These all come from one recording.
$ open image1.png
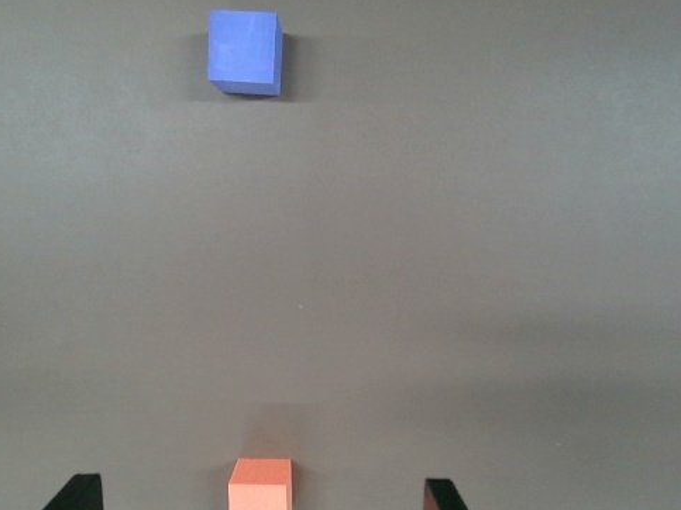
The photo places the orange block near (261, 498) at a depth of twenty-one inches.
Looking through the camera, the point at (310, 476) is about twenty-four inches away.
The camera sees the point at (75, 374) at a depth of twenty-three inches.
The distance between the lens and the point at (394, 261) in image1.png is twenty-three inches.
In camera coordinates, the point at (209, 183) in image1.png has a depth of twenty-two inches.
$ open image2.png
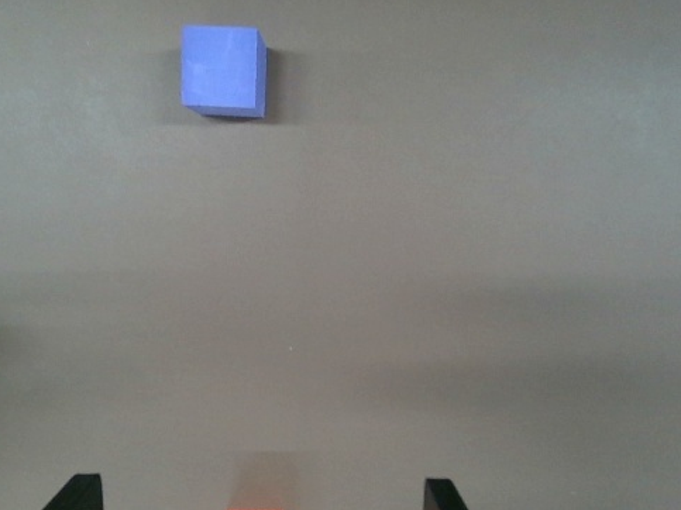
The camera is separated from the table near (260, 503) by twenty-one inches.
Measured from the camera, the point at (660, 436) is twenty-one inches away.
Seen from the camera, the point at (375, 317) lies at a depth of twenty-one inches.
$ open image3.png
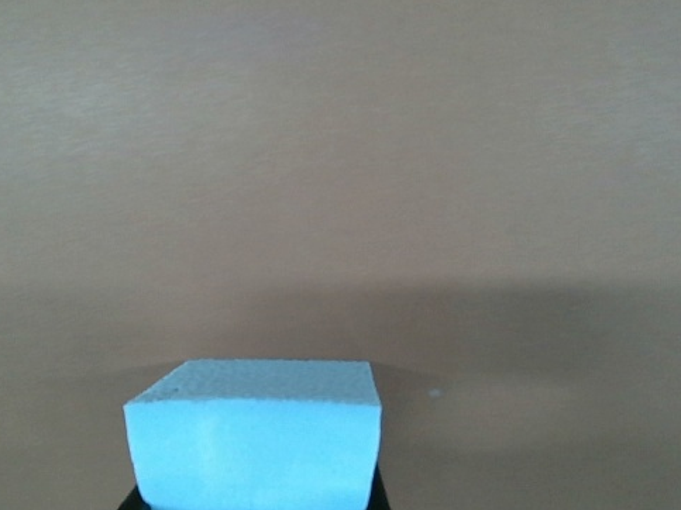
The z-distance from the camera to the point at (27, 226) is seven inches.
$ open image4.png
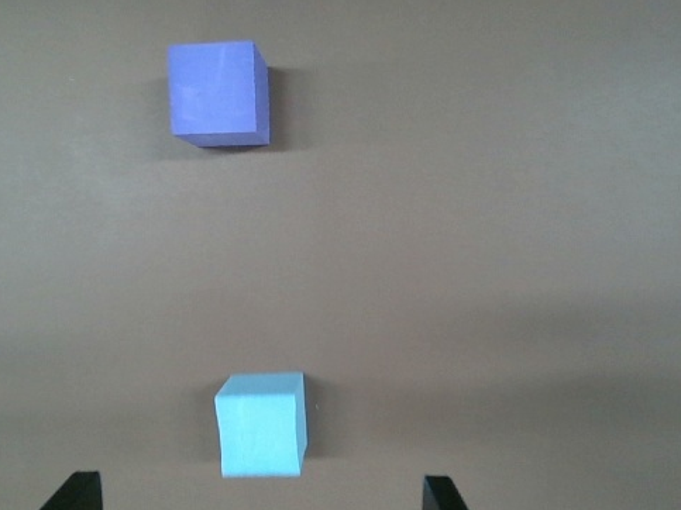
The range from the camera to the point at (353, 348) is seventeen inches.
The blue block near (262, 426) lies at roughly fifteen inches from the camera.
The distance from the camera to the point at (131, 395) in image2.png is twenty-one inches.
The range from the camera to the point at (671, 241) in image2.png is twenty inches.
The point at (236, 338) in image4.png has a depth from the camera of seventeen inches.
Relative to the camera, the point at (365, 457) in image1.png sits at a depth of twenty-four inches.
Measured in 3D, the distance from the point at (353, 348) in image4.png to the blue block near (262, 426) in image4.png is four inches.
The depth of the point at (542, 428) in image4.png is seventeen inches.
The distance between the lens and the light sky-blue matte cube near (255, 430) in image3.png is five inches.
